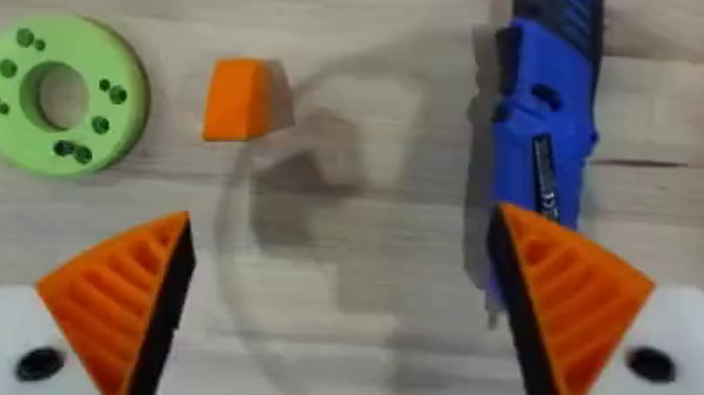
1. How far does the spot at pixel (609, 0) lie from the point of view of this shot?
36.2 centimetres
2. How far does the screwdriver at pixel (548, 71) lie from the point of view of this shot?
32.9 centimetres
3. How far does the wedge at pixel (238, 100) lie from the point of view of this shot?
29.1 centimetres
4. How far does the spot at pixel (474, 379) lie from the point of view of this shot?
38.8 centimetres
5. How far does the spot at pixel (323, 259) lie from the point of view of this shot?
37.7 centimetres
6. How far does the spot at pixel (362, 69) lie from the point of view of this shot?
36.4 centimetres
